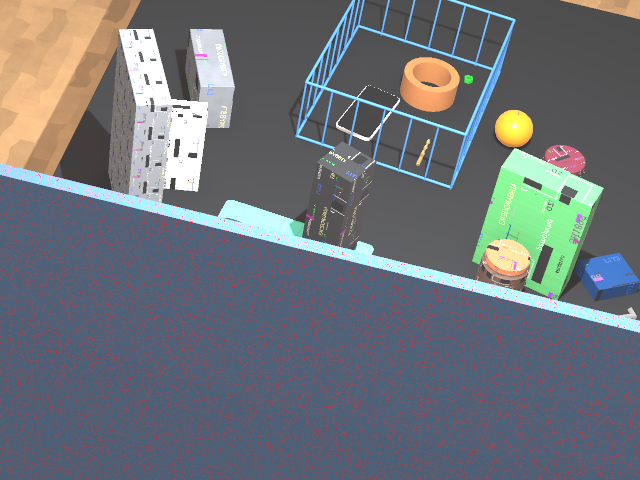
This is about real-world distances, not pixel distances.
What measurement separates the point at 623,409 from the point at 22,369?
81.1 cm

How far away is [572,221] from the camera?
2.501 meters

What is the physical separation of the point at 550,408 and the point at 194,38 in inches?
46.48

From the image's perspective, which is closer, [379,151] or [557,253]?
[557,253]

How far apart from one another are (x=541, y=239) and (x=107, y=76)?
2.901ft

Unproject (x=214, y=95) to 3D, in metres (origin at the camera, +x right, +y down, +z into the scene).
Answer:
(-0.190, -0.260, 2.754)

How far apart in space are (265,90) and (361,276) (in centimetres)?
110.9

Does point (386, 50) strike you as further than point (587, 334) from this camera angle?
Yes

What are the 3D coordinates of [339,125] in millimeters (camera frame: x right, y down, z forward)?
(36, -214, 2855)

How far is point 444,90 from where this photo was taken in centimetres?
291.5

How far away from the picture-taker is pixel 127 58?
7.931 ft

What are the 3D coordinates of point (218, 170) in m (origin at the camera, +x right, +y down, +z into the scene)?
(-0.181, -0.124, 2.727)

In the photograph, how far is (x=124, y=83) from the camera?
8.010ft

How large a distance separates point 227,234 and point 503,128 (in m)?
1.119

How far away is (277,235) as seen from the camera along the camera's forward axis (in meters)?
1.861

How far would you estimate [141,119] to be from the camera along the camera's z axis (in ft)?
7.748

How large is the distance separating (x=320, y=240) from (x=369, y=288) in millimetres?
696

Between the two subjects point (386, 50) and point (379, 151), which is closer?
point (379, 151)

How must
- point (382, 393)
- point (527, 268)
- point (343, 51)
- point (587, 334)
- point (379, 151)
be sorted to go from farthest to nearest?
point (343, 51) > point (379, 151) > point (527, 268) > point (382, 393) > point (587, 334)

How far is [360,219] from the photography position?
2574 mm

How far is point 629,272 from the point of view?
104.51 inches

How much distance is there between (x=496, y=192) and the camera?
2541mm

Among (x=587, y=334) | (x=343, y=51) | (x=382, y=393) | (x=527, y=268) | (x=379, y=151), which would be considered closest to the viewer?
(x=587, y=334)
